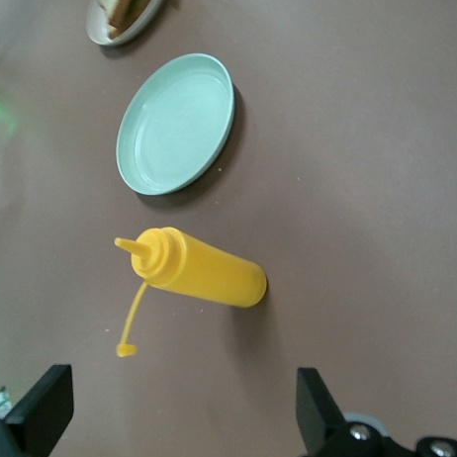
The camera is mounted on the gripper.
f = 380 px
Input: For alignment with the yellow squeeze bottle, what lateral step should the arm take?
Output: 0.016 meters to the left.
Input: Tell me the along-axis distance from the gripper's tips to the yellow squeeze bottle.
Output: ~0.116 meters.
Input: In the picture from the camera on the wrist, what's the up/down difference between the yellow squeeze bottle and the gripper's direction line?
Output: 0.028 meters up.
